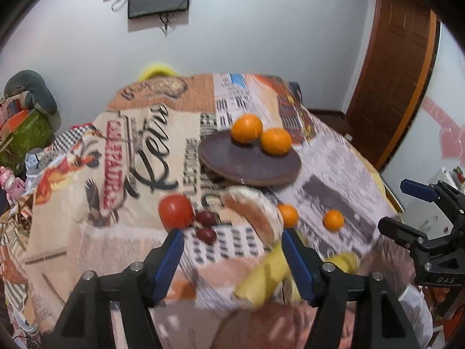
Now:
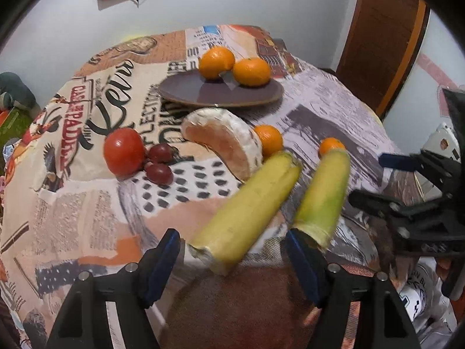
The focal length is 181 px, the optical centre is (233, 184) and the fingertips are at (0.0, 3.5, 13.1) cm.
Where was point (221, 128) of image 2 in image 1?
[257, 209]
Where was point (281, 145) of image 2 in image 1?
[296, 219]
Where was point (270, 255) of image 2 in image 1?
[286, 297]
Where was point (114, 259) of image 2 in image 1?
[172, 296]
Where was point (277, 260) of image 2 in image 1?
[291, 300]
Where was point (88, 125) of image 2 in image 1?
[132, 173]
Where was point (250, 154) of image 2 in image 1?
[276, 230]
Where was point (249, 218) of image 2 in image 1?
[275, 278]
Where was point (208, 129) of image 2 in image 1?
[246, 206]
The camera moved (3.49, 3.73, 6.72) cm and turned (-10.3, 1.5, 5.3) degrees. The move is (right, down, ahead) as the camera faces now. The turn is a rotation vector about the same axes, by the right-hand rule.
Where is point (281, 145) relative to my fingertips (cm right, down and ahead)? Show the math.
In image 1: (296, 219)
Lens distortion: too large to triangulate
Estimated depth ≈ 17.1 cm
Right of the camera ≈ 4.7 cm
Down from the camera ≈ -3.8 cm
Offset = (right, down, depth) - fingertips = (4.7, -3.8, 17.1) - (0.0, 3.5, 13.1) = (4.7, -7.3, 4.0) cm
Between the fingers? no
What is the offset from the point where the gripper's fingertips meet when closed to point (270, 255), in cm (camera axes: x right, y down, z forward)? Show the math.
In image 1: (286, 297)
Lens distortion: too large to triangulate
Estimated depth ≈ 12.7 cm
Right of the camera ≈ 2.8 cm
Down from the camera ≈ 5.3 cm
Offset = (right, down, depth) - fingertips = (2.8, 5.3, 12.7) - (0.0, 3.5, 13.1) = (2.8, 1.8, -0.4) cm
Between the fingers? maybe
